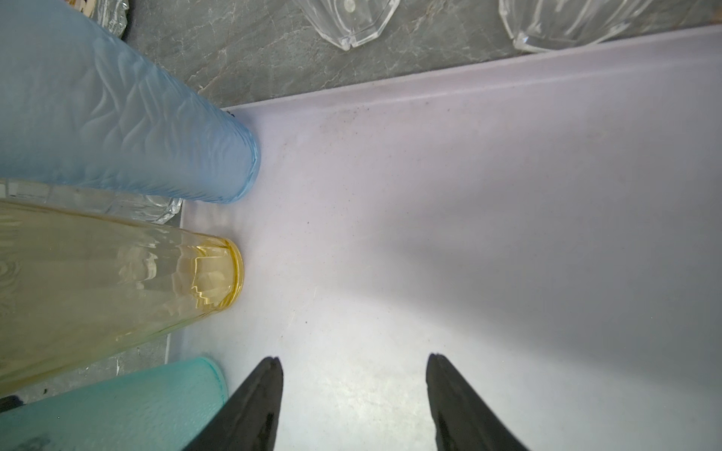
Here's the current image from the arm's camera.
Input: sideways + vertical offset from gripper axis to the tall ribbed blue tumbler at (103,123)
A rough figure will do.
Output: left by 11 cm, up by 8 cm
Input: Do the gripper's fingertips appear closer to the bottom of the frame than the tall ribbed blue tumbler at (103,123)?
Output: yes
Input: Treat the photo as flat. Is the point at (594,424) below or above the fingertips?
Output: below
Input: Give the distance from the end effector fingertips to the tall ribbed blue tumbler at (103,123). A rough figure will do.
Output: 15 cm
